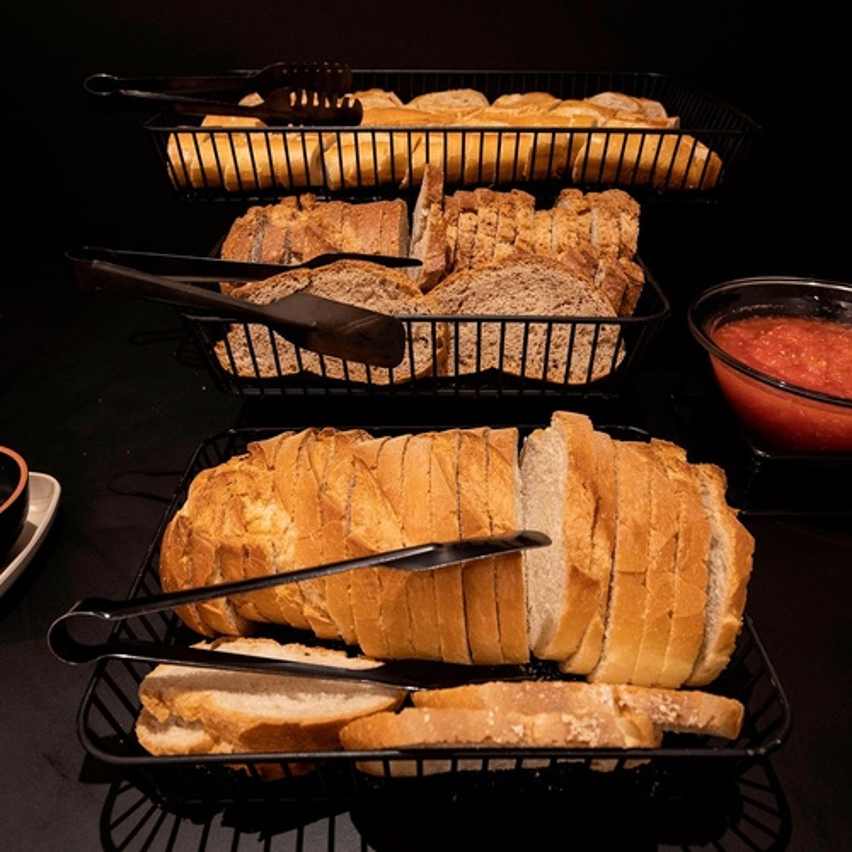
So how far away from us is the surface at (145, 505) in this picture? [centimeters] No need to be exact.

74

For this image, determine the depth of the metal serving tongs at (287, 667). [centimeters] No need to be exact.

53

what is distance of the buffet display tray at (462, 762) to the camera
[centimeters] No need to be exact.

52

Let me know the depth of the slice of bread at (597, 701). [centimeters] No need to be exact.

51

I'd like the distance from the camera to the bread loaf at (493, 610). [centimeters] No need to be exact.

56

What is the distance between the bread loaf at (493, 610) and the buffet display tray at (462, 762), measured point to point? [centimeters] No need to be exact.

8

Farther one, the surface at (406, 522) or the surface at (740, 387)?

surface at (740, 387)

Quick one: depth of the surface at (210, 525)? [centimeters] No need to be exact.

59

